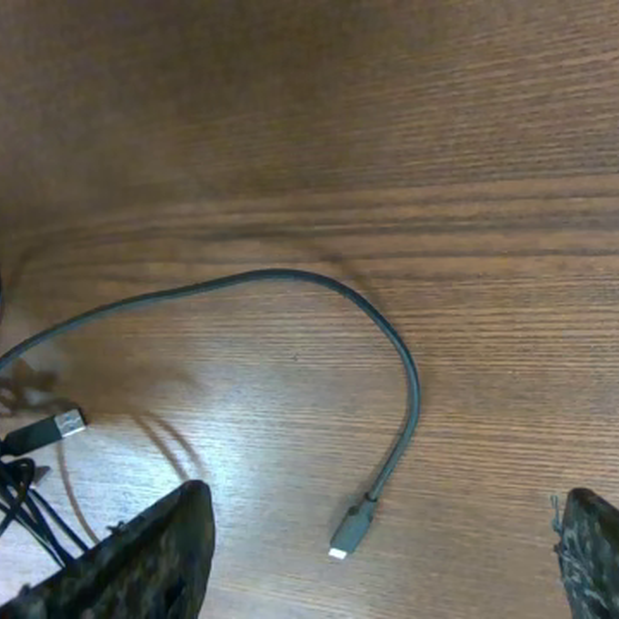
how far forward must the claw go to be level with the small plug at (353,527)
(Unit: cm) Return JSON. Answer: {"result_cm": 12.5}
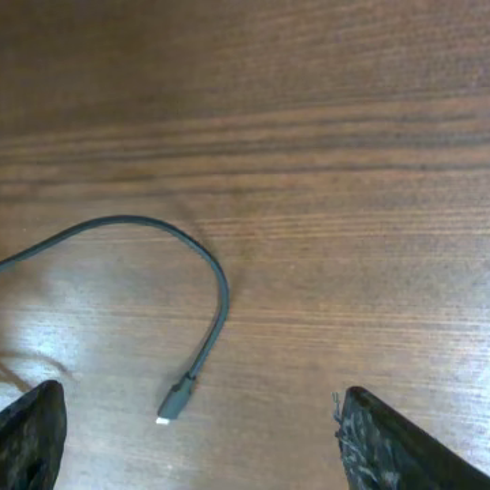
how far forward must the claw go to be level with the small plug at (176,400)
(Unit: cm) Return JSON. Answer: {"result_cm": 12.8}
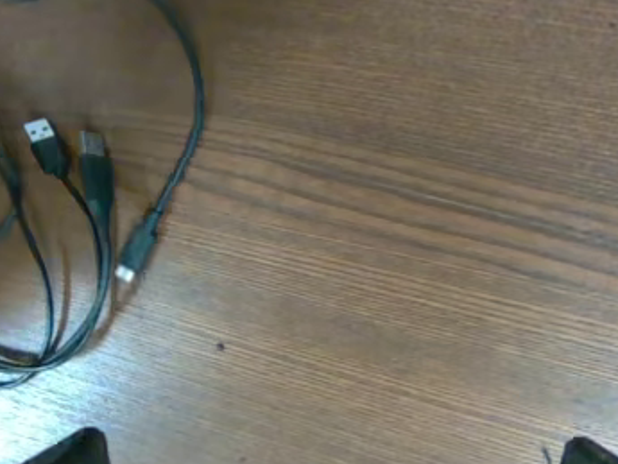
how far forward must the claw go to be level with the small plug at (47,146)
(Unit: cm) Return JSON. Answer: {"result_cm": 22.7}
